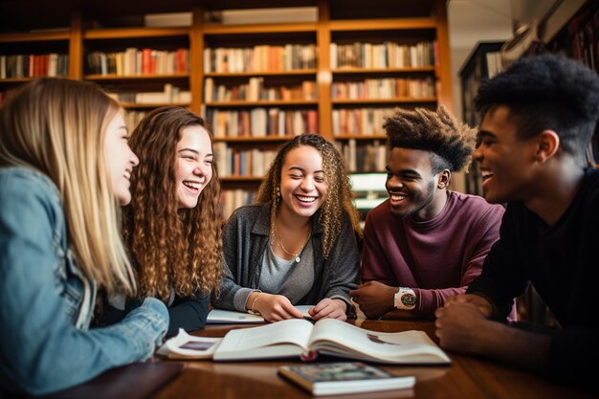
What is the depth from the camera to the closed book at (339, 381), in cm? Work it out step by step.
Opposite edges: (287, 380), (413, 376)
Real span across the line of sight ≈ 20.0 cm
Apparent span = √((413 - 287)² + (380 - 376)²) = 126 px
Focal length ≈ 470 px
Distance from the camera = focal length × real span / apparent span = 470 × 20.0 / 126 = 74.6 cm
